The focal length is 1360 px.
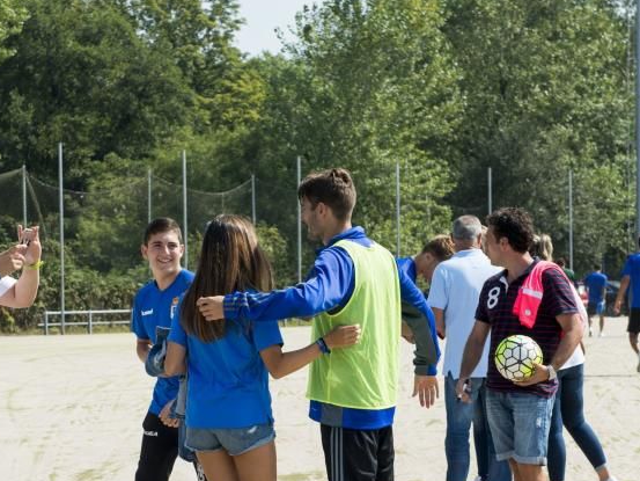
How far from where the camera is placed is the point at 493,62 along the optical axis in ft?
179

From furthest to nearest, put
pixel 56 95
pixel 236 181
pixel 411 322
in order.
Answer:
pixel 56 95 > pixel 236 181 > pixel 411 322

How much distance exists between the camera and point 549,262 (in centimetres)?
729

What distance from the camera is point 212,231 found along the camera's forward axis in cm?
554

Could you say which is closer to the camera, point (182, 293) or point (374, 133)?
point (182, 293)

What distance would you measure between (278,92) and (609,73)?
58.5 feet

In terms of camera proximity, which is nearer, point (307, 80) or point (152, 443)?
point (152, 443)

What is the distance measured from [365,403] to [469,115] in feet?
161

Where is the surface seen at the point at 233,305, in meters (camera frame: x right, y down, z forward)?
(-0.34, 0.26, 5.35)

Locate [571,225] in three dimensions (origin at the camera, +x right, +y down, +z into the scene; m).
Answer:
(8.44, -0.51, 45.56)

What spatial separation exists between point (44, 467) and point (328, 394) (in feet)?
17.8

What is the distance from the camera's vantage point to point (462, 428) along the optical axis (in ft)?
27.7

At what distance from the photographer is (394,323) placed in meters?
5.76

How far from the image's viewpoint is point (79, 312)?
33.2 meters

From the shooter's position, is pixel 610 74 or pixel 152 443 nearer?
pixel 152 443

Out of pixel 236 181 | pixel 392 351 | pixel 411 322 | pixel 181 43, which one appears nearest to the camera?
pixel 392 351

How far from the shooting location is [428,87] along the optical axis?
155ft

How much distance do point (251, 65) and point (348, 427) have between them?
5696 centimetres

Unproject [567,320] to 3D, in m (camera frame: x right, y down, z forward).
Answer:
(1.27, 0.41, 6.91)

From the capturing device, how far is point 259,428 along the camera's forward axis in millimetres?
5524

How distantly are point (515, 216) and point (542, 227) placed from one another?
139 ft

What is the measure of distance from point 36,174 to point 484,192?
16.7 m

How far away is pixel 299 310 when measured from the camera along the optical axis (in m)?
5.21
